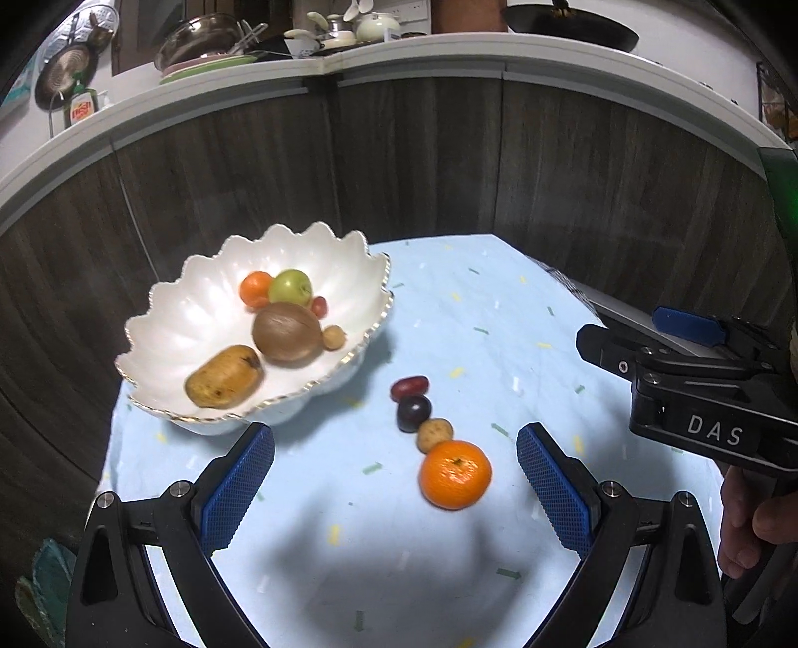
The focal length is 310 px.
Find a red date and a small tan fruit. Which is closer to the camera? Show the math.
Red date: pixel (409, 388), depth ~ 24.4 cm
Small tan fruit: pixel (434, 434), depth ~ 20.3 cm
Comparison: 20.3 < 24.4
Closer: small tan fruit
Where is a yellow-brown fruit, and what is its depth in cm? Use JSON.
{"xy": [224, 378], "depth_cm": 22.1}
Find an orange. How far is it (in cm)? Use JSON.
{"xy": [454, 474], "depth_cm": 16.9}
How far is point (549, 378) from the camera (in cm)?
25.3
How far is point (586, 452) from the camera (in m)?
0.196
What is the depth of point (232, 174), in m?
0.437
